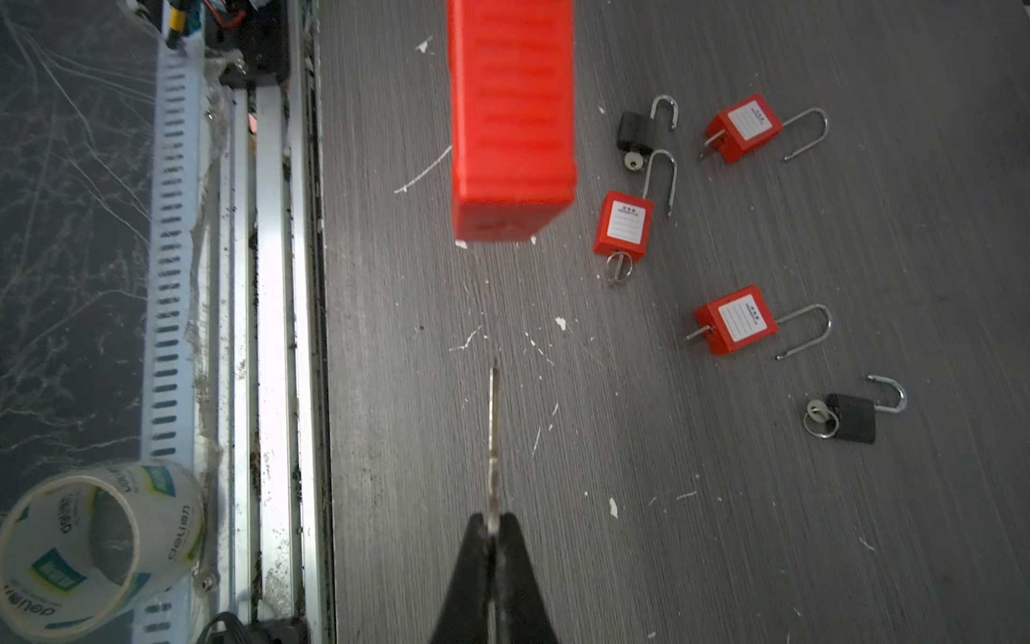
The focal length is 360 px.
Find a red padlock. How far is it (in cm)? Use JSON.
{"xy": [742, 128], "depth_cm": 31.0}
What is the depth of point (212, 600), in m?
0.253
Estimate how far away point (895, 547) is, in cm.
27.1
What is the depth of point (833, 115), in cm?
33.8
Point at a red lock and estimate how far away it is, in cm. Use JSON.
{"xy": [624, 226], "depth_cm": 29.2}
